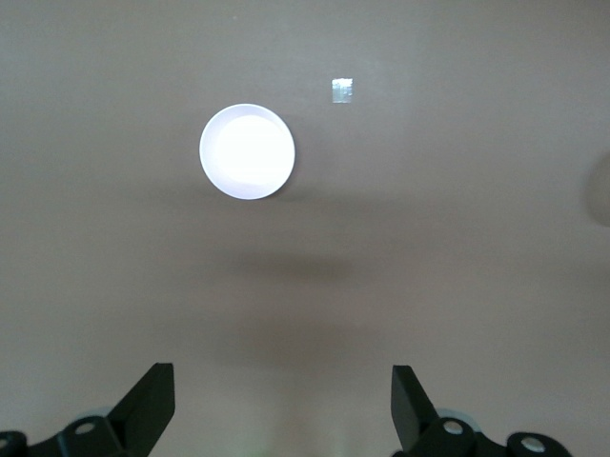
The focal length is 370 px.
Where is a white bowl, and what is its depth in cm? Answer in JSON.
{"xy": [246, 147], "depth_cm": 50.8}
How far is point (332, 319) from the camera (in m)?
0.588
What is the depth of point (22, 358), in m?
0.618
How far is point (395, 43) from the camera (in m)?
0.471
